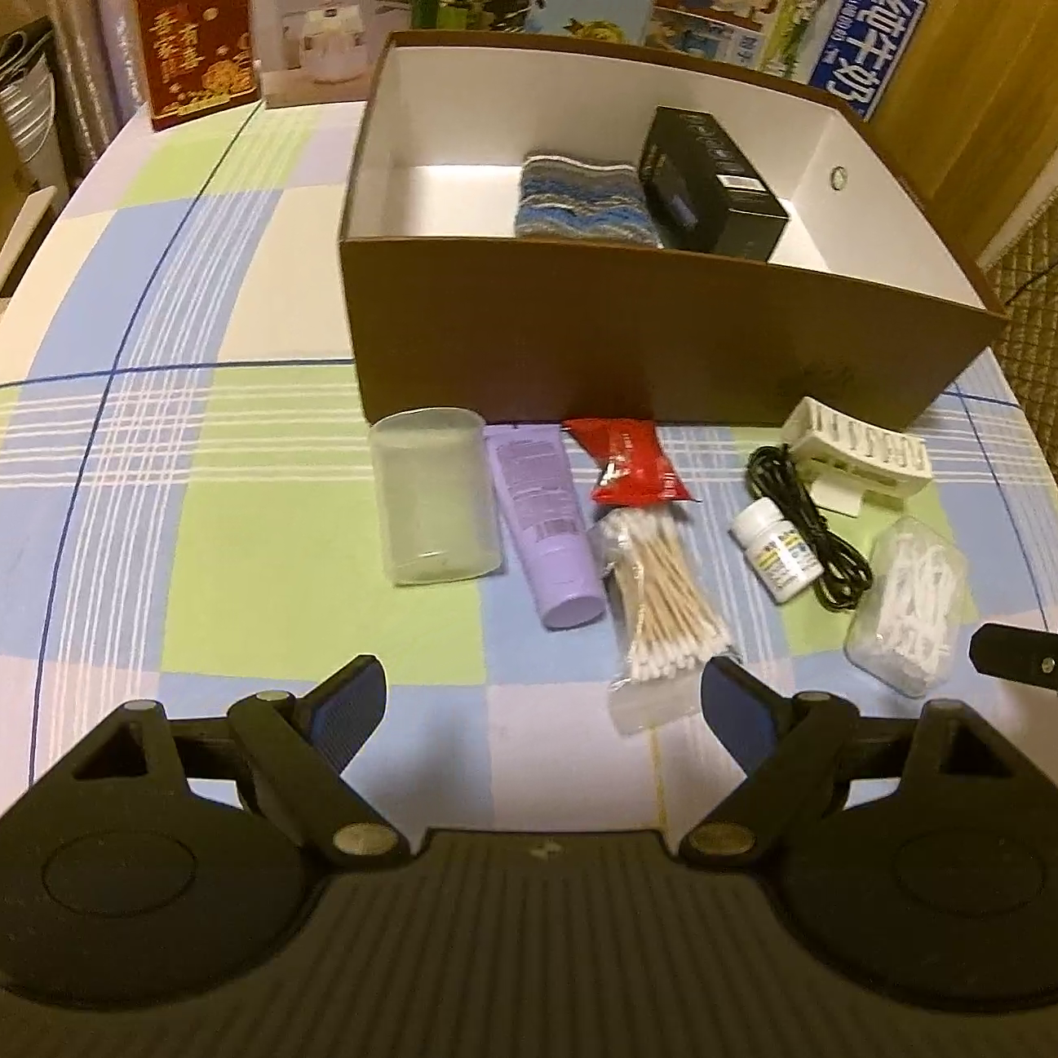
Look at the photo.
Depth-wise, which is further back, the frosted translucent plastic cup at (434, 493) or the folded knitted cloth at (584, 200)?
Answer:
I'd go with the folded knitted cloth.
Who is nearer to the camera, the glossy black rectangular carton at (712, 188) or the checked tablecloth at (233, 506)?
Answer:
The checked tablecloth, it seems.
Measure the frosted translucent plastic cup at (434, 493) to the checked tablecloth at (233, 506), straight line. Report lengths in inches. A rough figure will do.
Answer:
About 4 in apart.
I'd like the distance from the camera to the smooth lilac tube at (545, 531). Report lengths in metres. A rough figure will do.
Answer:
Roughly 0.26 m from the viewpoint.
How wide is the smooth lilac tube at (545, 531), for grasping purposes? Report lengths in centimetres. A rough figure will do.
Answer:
Around 3 cm, I'd say.
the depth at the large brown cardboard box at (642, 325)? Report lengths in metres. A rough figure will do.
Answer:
Maybe 0.25 m.
